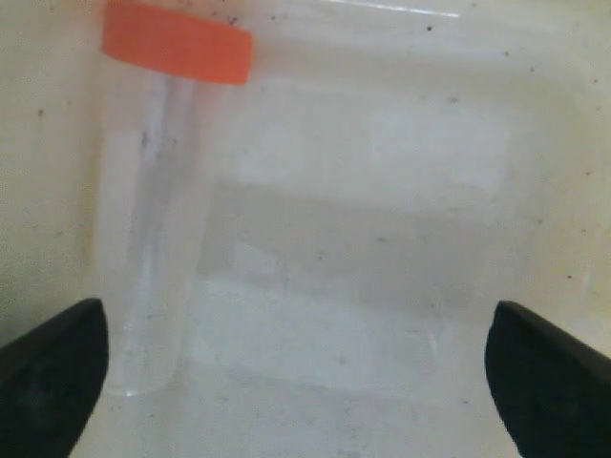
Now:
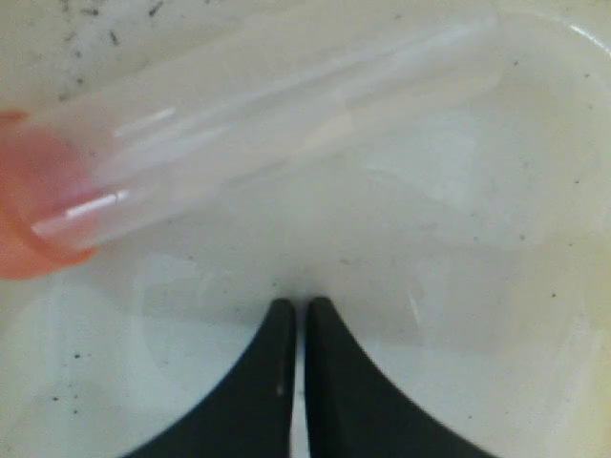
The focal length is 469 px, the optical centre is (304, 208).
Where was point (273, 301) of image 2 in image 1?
moved
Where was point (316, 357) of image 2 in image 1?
on the gripper
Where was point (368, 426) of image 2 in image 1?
on the gripper
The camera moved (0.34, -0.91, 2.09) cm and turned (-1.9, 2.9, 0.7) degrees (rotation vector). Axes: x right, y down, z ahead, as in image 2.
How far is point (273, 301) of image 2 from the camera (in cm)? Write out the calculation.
In image 1: it moved, so can't triangulate
Estimated depth ~ 11.6 cm
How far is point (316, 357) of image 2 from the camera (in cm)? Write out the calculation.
In image 1: it moves with the camera, so can't triangulate
Estimated depth ~ 9.0 cm
